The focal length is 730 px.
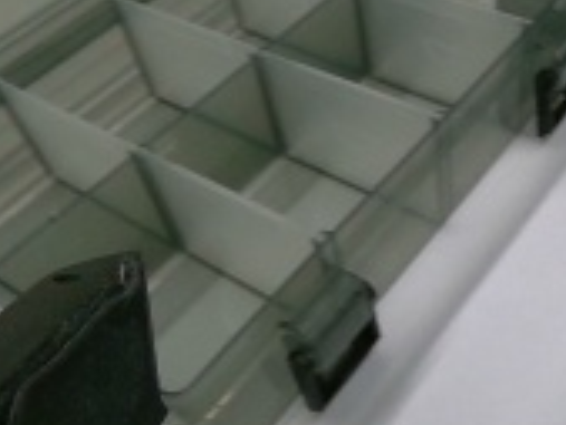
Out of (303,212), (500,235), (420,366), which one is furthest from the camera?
(303,212)

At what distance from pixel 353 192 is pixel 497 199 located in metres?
0.045

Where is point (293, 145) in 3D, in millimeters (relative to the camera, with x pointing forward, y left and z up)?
(242, -4, 21)

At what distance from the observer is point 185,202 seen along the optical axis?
0.201 m

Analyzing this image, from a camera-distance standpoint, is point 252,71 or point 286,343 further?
point 252,71

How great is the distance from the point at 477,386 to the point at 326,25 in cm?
12.6

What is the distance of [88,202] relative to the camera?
0.636 feet

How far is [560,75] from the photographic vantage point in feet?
0.700

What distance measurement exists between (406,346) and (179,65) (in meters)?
0.126

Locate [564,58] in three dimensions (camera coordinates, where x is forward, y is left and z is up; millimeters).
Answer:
(213, -85, 47)

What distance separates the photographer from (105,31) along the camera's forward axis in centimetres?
26.0

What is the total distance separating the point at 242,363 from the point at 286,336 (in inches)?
0.48

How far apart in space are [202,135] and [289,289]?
74 mm

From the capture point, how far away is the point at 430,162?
18.9 cm

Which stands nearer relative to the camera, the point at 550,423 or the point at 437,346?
the point at 550,423

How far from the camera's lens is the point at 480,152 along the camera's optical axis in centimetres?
21.3

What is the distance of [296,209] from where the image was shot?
0.232 m

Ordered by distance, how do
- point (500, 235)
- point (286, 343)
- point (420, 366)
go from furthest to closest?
point (500, 235), point (420, 366), point (286, 343)

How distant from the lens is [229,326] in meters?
0.205

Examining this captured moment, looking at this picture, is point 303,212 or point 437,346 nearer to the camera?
point 437,346

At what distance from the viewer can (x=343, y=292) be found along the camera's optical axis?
0.545ft

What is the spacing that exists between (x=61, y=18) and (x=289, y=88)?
0.081 metres

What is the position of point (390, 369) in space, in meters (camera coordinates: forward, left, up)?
(0.186, -0.028, -0.041)
